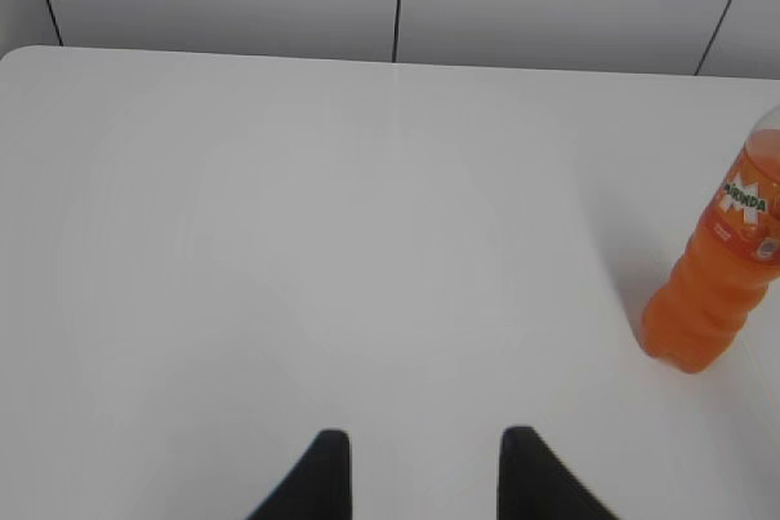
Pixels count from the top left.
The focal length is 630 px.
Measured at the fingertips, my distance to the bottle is 31.8 centimetres.
